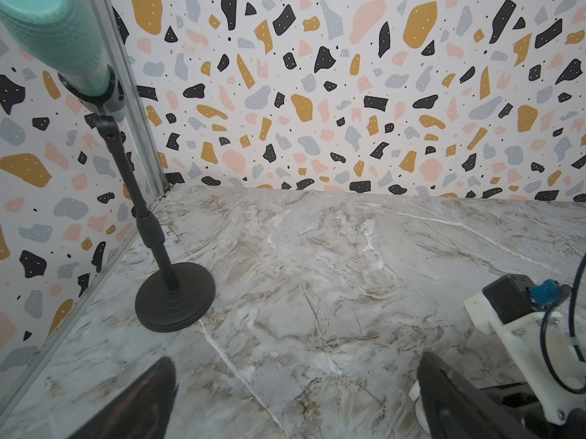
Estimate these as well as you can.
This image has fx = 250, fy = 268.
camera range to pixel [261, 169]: 64cm
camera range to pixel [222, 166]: 64cm
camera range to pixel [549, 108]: 54cm
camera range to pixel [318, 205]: 59cm
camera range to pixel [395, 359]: 32cm
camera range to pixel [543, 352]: 17cm
